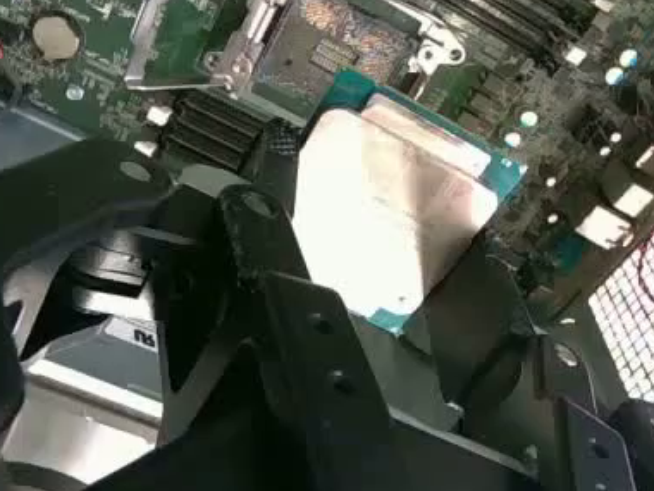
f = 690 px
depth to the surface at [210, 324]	3.9 in
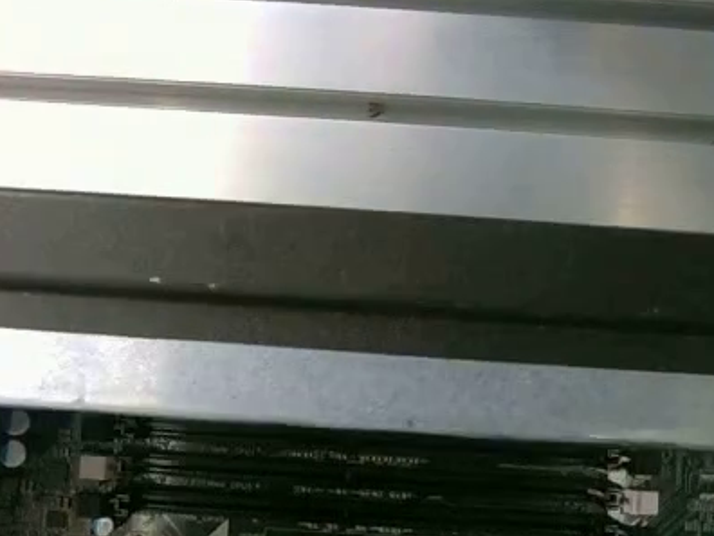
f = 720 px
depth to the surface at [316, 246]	2.4 in
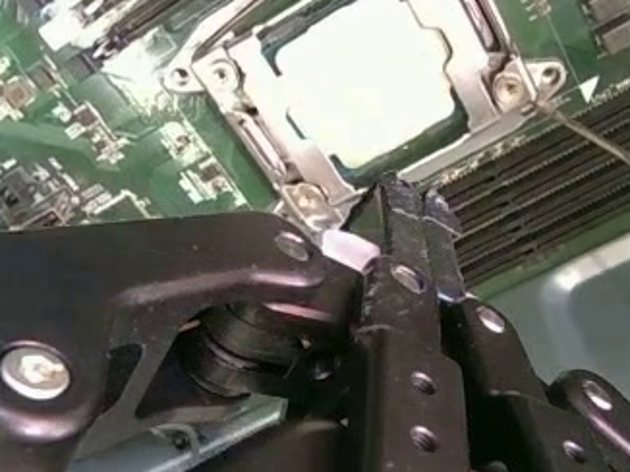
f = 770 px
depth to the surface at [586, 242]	10.0 in
